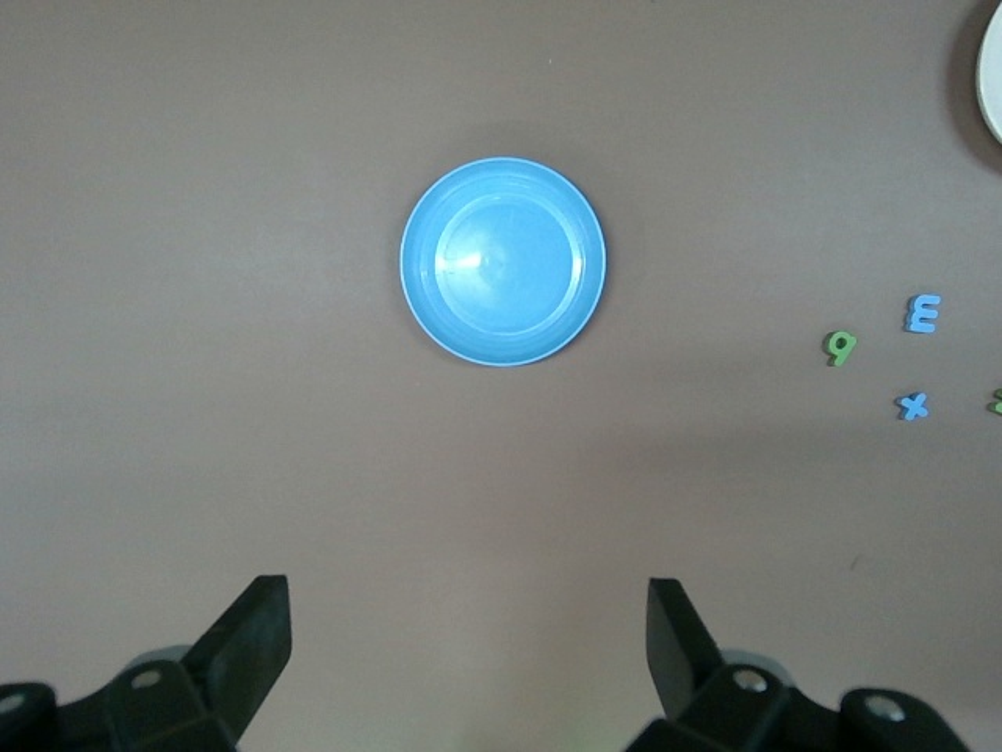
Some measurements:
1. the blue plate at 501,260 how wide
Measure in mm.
Roughly 201mm.
